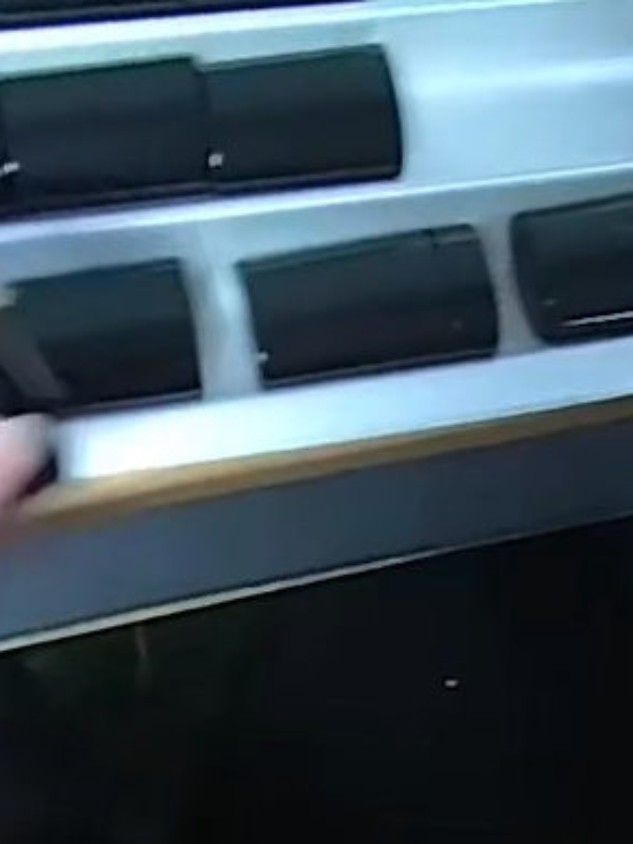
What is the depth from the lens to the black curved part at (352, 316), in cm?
29.1
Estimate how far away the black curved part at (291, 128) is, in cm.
29.1
